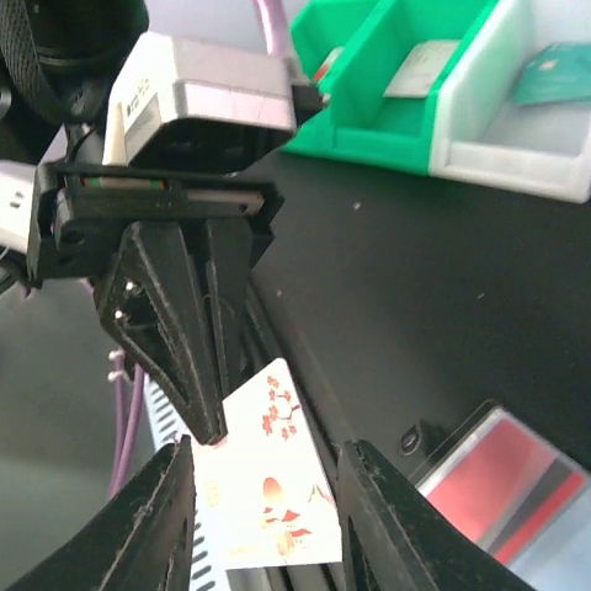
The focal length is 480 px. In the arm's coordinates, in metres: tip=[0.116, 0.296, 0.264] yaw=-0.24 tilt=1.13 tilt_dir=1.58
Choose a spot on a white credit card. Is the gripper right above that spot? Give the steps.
White credit card: at (264, 491)
Spot straight below the gripper: (475, 577)
Gap right in the image: about -0.029 m
Gap up in the image: about 0.008 m
Image right, in the arm's axes = (cos(yaw), sin(yaw)) = (cos(-0.24), sin(-0.24)) = (0.971, -0.238)
Image up, in the arm's axes = (-sin(yaw), cos(yaw)) = (0.238, 0.971)
Move = gap right * image right + gap up * image up = -0.029 * (0.971, -0.238) + 0.008 * (0.238, 0.971) = (-0.026, 0.015) m
New position = tip + move = (0.116, 0.296) + (-0.026, 0.015) = (0.090, 0.311) m
Length of the move = sqrt((-0.026)^2 + 0.015^2) = 0.030 m
Lined up (within 0.02 m)? 0.030 >= 0.02, so no
